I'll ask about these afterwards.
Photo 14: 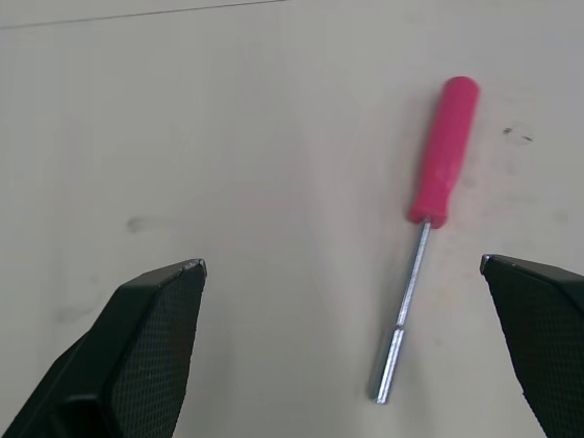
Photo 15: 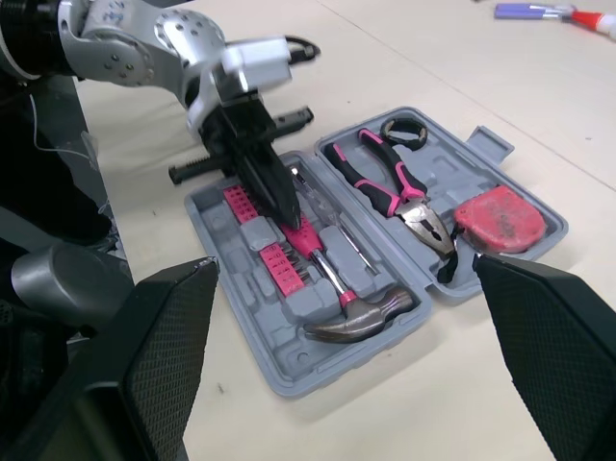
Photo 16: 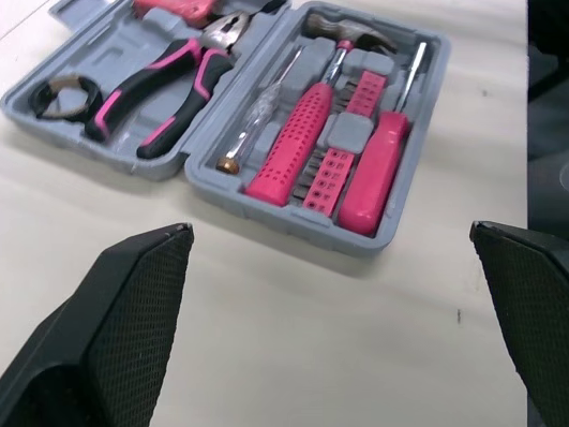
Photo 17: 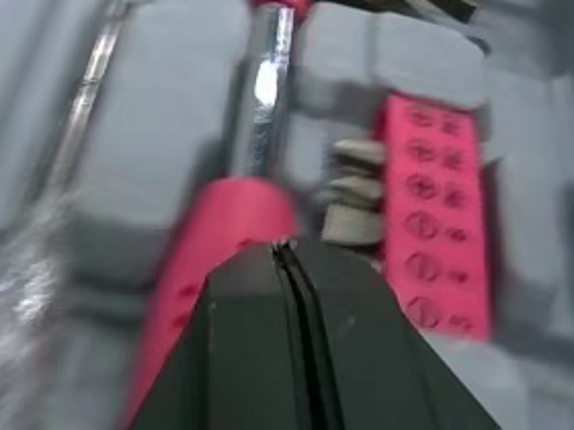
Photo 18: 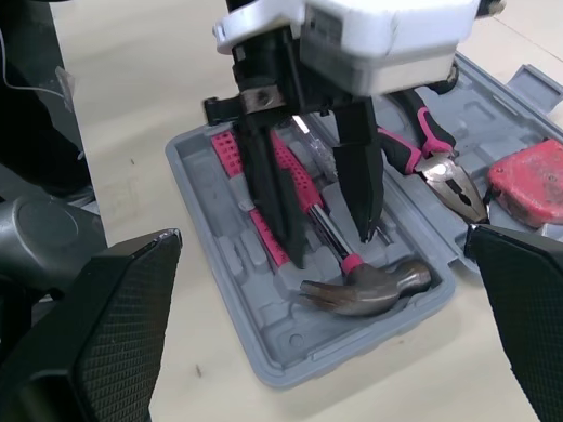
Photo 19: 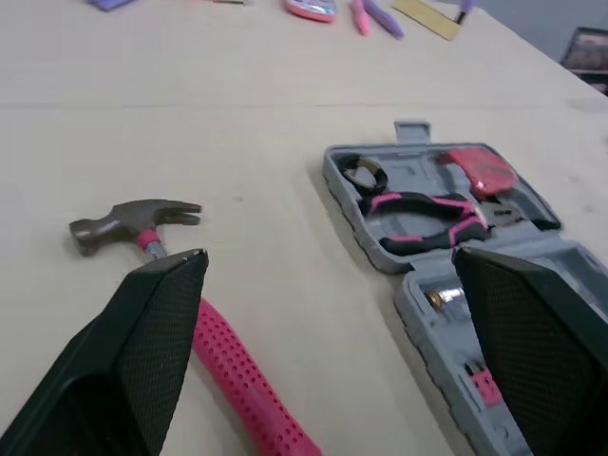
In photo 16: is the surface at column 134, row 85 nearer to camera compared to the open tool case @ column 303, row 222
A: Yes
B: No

B

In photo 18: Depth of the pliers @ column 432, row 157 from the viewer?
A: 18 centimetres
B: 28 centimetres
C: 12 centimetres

B

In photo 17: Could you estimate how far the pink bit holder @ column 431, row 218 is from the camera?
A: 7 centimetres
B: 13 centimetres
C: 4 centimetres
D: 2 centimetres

B

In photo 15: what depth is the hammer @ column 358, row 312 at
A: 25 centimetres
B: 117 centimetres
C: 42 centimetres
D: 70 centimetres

A

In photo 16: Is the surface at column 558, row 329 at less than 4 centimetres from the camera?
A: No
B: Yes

A

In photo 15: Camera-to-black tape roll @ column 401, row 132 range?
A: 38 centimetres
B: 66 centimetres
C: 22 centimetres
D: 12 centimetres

A

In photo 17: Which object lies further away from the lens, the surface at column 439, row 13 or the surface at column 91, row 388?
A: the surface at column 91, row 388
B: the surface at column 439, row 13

B

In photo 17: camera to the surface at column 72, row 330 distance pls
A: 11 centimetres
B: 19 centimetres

A

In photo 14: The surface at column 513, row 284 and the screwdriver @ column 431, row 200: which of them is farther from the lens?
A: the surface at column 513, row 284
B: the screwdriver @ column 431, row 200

B

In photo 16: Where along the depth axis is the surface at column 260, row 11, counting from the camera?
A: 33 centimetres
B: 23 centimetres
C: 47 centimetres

A

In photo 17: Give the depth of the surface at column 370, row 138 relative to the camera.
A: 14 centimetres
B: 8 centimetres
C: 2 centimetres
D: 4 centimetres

A

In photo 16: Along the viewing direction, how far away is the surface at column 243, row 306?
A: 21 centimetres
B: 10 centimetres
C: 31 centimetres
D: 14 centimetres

A

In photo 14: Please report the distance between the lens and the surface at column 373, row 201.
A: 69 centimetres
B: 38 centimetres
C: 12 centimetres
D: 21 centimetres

D

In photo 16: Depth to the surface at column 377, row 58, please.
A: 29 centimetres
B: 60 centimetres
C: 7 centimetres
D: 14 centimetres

A

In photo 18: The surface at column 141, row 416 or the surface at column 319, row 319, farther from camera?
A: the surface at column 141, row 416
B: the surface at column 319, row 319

B

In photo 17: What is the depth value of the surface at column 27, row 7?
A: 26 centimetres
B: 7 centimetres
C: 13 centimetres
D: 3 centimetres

C

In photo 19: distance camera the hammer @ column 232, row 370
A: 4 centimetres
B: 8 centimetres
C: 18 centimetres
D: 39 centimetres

C

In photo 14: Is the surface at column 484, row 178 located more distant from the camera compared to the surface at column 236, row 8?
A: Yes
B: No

B

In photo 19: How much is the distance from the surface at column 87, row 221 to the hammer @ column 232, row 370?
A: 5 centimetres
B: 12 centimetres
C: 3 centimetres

B

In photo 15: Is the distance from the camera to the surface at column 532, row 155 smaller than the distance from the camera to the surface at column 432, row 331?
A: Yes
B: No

B

